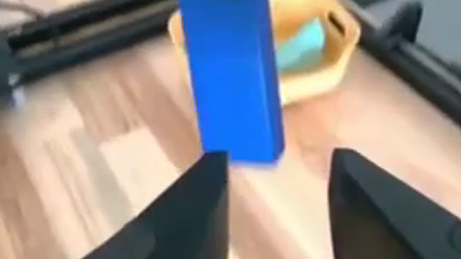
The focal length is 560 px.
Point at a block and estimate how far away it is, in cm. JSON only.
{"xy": [235, 50], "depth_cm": 17.7}
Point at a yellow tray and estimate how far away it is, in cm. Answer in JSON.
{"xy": [343, 42], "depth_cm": 50.0}
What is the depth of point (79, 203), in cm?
42.2
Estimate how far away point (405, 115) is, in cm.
48.8
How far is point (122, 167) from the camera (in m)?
0.45
